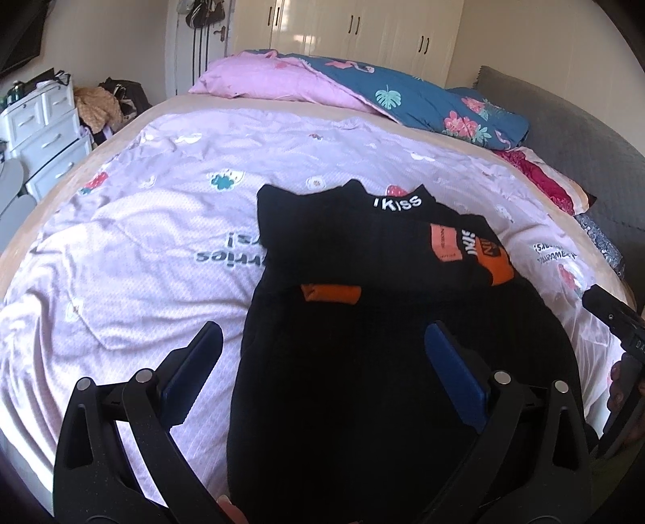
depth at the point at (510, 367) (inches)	7.5
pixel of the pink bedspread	(141, 262)
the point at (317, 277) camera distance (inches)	9.5
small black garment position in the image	(363, 323)
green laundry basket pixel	not in this picture
